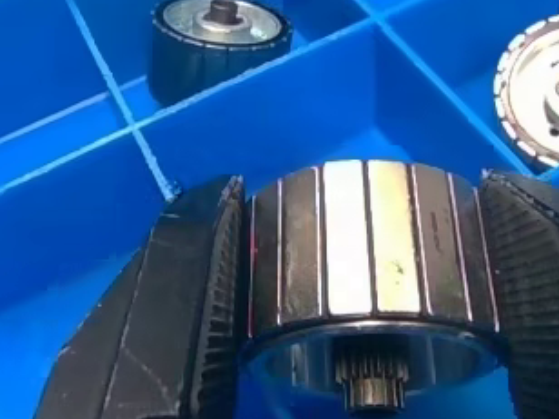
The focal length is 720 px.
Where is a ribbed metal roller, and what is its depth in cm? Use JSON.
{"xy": [372, 311], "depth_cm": 7.9}
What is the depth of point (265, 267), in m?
0.09
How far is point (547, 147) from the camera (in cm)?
15.2
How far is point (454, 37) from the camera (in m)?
0.17
